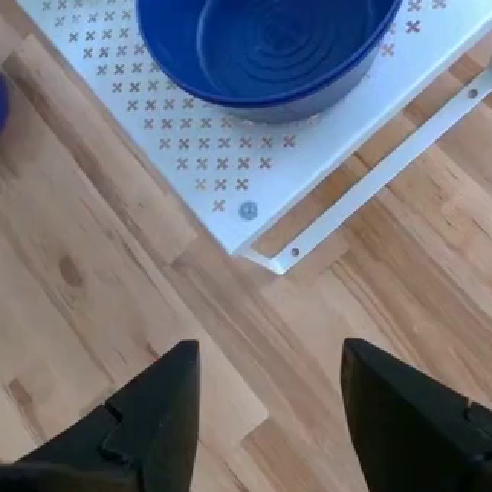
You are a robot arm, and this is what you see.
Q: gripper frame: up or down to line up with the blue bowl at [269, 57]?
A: up
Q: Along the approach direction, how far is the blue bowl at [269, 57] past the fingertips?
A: 177 mm
